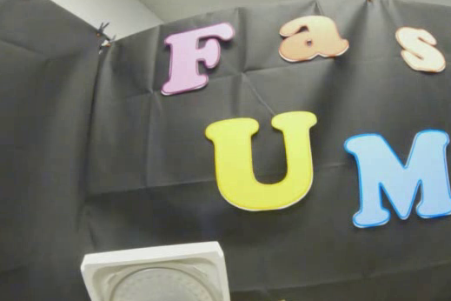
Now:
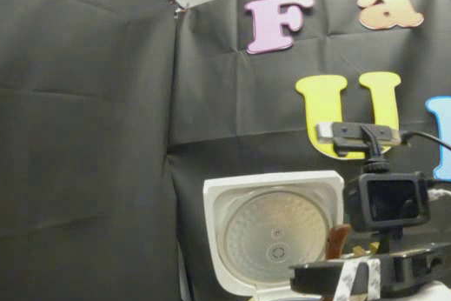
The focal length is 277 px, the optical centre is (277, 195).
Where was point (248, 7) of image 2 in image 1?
[168, 41]
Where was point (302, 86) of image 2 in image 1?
[212, 132]
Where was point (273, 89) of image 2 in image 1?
[185, 134]
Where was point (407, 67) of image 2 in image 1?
[326, 103]
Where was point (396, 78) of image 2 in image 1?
[312, 118]
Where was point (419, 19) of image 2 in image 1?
[344, 47]
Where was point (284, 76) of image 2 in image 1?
[197, 119]
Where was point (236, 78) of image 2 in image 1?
[149, 123]
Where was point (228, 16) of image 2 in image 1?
[148, 51]
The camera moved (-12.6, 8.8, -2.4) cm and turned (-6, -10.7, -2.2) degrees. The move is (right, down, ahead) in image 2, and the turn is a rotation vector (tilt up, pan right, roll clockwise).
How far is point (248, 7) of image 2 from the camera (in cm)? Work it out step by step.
In image 1: (168, 41)
Lens distortion: too large to triangulate
Depth ~ 91.5 cm
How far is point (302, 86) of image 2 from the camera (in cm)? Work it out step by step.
In image 1: (212, 132)
Lens distortion: too large to triangulate
Depth ~ 88.9 cm
